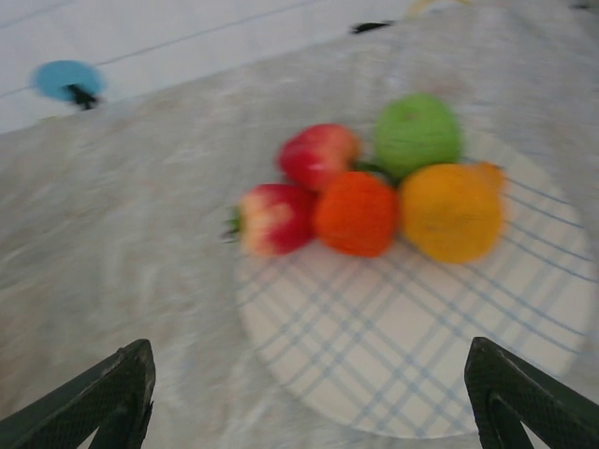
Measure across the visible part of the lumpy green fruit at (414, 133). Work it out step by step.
Actual span ~ 5.9 cm
Endpoints: (375, 145), (457, 121)
Apparent span = sqrt((457 - 375)**2 + (145 - 121)**2) = 85 px
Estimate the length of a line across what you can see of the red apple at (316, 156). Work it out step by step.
Actual span ~ 6.2 cm
Endpoints: (289, 177), (350, 130)
Apparent span = sqrt((350 - 289)**2 + (177 - 130)**2) = 77 px
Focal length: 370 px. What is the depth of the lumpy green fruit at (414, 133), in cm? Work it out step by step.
Depth = focal length * actual span / apparent span = 370 * 5.9 / 85 = 25.7 cm
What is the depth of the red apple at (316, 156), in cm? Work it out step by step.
Depth = focal length * actual span / apparent span = 370 * 6.2 / 77 = 29.8 cm
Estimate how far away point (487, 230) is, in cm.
22.7
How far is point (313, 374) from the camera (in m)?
0.25
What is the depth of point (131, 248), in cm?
35.2
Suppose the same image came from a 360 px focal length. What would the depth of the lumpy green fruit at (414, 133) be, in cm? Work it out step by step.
Depth = focal length * actual span / apparent span = 360 * 5.9 / 85 = 25.0 cm
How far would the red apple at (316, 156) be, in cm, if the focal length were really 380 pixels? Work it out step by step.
Depth = focal length * actual span / apparent span = 380 * 6.2 / 77 = 30.6 cm
